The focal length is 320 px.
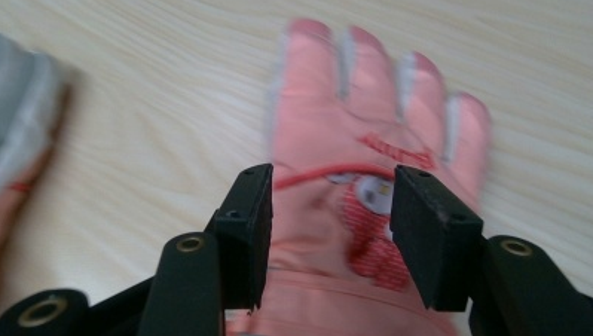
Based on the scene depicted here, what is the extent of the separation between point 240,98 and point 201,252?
0.15m

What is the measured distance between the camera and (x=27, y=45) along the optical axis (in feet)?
0.77

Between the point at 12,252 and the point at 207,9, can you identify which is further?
the point at 207,9

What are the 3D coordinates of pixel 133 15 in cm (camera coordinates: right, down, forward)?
(-12.1, -11.3, 23.8)

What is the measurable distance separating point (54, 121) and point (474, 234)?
0.22m

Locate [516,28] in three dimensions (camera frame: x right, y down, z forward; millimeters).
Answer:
(138, -87, 198)

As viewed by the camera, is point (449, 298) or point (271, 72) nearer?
point (449, 298)

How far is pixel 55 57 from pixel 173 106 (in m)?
0.10

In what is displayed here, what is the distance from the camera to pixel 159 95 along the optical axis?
0.21m

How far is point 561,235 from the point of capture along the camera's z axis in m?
0.15

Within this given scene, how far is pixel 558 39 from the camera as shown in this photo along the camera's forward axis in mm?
191

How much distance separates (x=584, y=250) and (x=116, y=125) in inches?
10.10

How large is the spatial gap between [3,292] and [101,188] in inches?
2.59

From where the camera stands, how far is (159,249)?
166 millimetres

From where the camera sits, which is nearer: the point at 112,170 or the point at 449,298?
the point at 449,298

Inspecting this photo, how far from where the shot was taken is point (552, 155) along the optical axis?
0.16 meters

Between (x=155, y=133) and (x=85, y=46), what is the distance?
0.10 meters

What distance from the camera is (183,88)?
207mm

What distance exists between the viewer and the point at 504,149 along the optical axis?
0.17 metres

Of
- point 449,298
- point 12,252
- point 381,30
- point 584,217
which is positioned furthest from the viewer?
point 381,30

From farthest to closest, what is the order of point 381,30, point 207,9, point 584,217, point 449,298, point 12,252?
1. point 207,9
2. point 381,30
3. point 12,252
4. point 584,217
5. point 449,298

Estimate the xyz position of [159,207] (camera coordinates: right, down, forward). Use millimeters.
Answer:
(-74, 21, 176)

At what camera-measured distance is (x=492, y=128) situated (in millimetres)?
173
